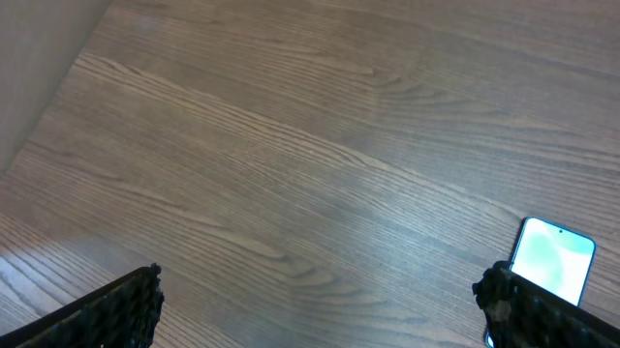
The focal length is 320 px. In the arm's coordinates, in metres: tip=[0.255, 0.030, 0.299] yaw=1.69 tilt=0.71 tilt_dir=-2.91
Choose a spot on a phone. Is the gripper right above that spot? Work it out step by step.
Phone: pixel (554, 251)
Where the gripper would land: (334, 262)
Offset right in the image ≈ 0.254 m
Offset up in the image ≈ 0.014 m
Image right, in the arm's axes = (cos(yaw), sin(yaw)) = (cos(1.69), sin(1.69)) = (-0.119, 0.993)
Image up, in the arm's axes = (-sin(yaw), cos(yaw)) = (-0.993, -0.119)
Move = offset right * image right + offset up * image up = 0.254 * (-0.119, 0.993) + 0.014 * (-0.993, -0.119) = (-0.044, 0.251) m
New position = tip + move = (0.255, 0.030) + (-0.044, 0.251) = (0.211, 0.281) m
Length of the move = sqrt((-0.044)^2 + 0.251^2) = 0.255 m
Lined up (within 0.02 m)? 0.255 >= 0.02, so no
